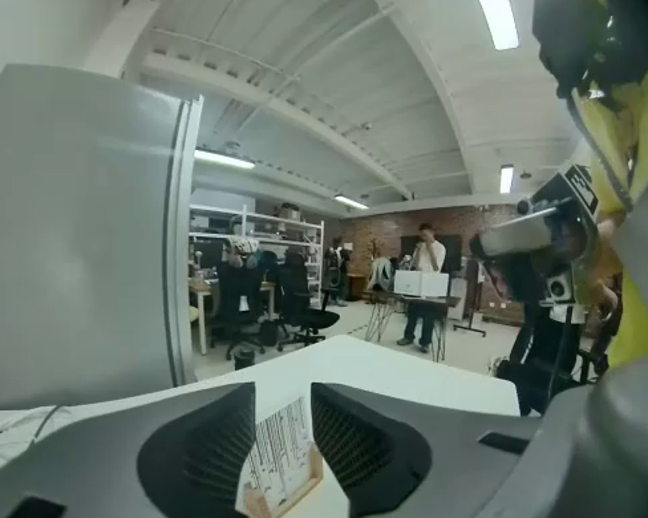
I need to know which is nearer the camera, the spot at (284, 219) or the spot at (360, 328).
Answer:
the spot at (360, 328)
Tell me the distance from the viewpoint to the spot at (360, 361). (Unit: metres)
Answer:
0.56 meters
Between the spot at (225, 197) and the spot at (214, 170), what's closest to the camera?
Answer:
the spot at (214, 170)
